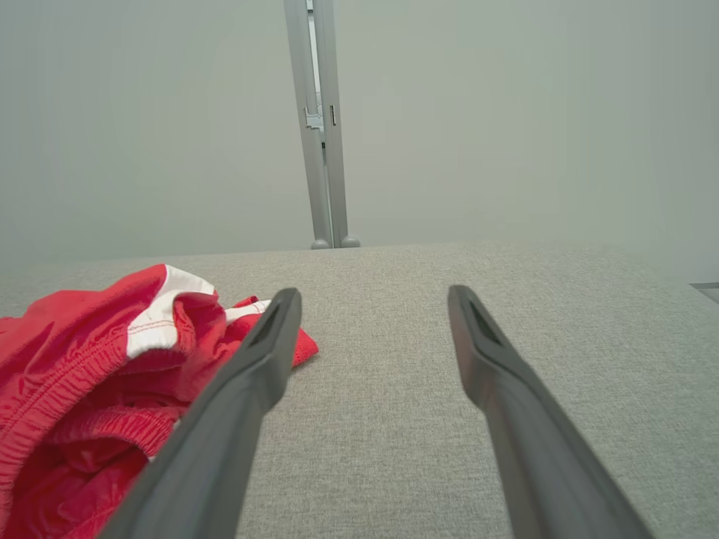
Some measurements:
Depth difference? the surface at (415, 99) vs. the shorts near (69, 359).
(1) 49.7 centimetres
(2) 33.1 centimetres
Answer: (1) 49.7 centimetres
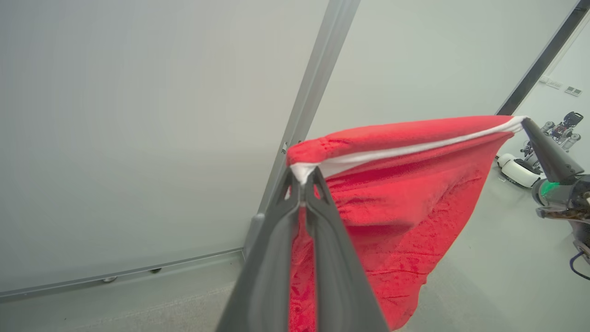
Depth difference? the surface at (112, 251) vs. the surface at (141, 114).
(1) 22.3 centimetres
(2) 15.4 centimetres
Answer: (2) 15.4 centimetres
